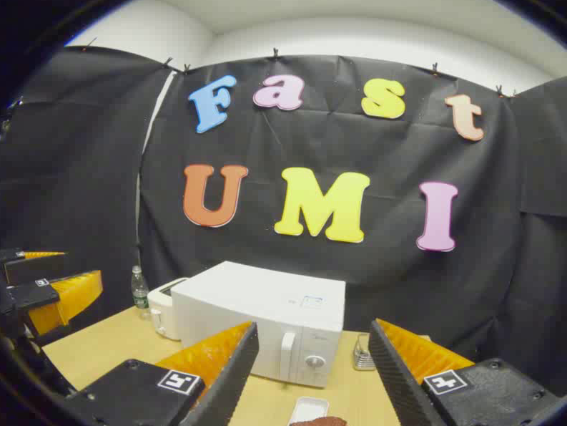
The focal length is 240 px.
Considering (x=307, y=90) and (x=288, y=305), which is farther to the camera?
(x=307, y=90)

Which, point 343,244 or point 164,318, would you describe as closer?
point 164,318

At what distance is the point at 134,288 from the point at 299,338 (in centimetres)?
57.8

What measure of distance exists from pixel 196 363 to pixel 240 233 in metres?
0.892

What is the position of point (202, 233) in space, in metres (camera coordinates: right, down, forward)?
(-0.353, 0.091, 0.948)

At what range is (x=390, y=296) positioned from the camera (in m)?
0.789

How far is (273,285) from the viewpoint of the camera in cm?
57.1

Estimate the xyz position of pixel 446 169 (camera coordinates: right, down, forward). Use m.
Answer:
(0.653, -0.225, 0.745)

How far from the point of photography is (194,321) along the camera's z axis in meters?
0.457

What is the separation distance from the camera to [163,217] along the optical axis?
0.926 metres

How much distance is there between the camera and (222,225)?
3.151ft

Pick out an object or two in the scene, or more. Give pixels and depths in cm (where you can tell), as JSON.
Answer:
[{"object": "metal rack", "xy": [362, 353]}, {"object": "small white tray", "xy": [306, 410]}, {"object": "microwave", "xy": [268, 316], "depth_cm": 40.7}]

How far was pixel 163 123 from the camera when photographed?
2.929 ft

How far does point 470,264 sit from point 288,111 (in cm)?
109.6

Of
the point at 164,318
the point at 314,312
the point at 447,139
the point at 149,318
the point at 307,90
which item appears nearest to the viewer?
the point at 314,312

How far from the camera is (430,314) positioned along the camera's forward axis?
728 millimetres

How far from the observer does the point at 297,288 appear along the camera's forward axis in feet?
1.846

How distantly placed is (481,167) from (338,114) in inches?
26.54
